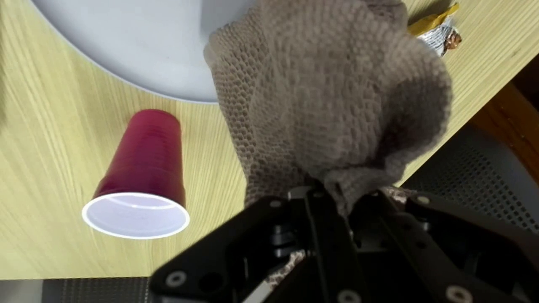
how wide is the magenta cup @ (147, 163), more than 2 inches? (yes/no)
yes
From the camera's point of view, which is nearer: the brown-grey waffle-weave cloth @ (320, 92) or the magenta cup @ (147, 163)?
The brown-grey waffle-weave cloth.
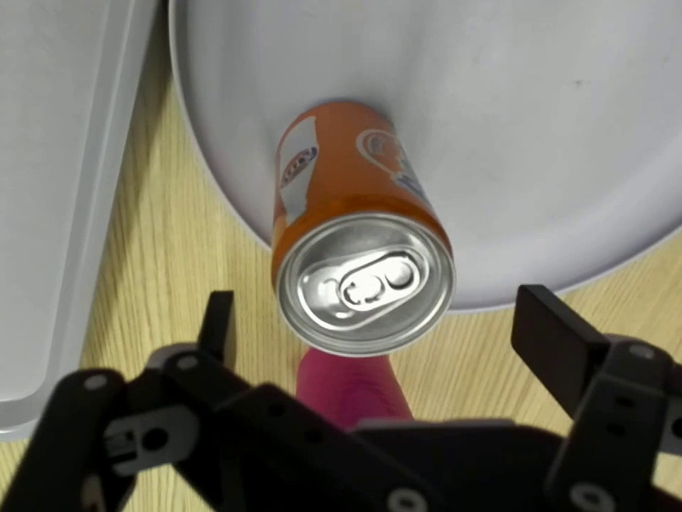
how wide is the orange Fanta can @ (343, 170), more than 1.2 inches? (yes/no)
yes
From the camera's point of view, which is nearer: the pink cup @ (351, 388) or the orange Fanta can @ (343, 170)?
The orange Fanta can.
